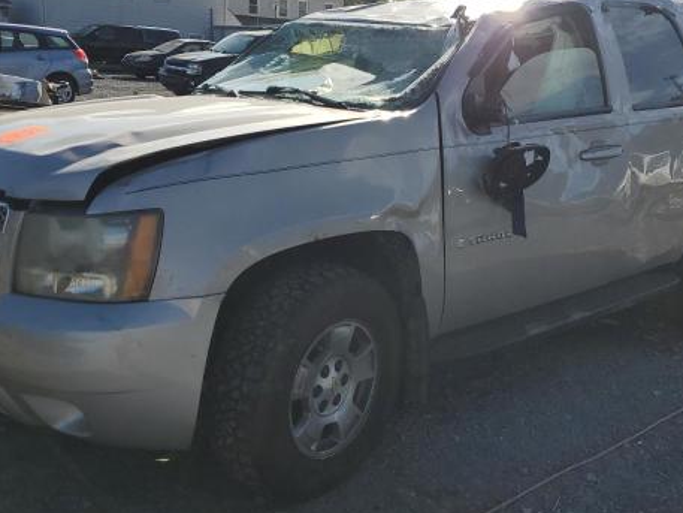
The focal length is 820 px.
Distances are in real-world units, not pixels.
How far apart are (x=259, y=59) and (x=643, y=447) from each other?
2.75 metres

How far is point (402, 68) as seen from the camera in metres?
3.63

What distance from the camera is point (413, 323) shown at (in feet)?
10.9

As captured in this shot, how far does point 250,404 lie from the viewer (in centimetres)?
279

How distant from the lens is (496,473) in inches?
136

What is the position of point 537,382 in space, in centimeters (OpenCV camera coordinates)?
(105, 67, 441)

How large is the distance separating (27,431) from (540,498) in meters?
2.19

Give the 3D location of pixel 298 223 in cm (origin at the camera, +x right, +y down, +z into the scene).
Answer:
(-15, -11, 284)

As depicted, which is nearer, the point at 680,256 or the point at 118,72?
the point at 680,256

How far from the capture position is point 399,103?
3328mm

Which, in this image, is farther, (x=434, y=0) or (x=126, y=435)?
(x=434, y=0)

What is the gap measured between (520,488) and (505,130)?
150 centimetres

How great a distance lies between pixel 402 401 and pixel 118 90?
67.9 feet

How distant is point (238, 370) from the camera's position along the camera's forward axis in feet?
9.17

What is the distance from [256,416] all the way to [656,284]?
2834 mm

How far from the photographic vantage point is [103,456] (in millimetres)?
3434

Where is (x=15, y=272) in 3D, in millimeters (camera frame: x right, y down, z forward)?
(-1052, 53, 2658)

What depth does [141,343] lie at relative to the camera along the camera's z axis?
8.41 feet

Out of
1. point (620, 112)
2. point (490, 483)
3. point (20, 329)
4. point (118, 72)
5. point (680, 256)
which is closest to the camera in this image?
point (20, 329)

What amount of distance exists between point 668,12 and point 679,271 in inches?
60.3

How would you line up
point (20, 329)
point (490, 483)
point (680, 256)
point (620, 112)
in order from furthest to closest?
point (680, 256), point (620, 112), point (490, 483), point (20, 329)

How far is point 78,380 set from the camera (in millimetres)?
2573
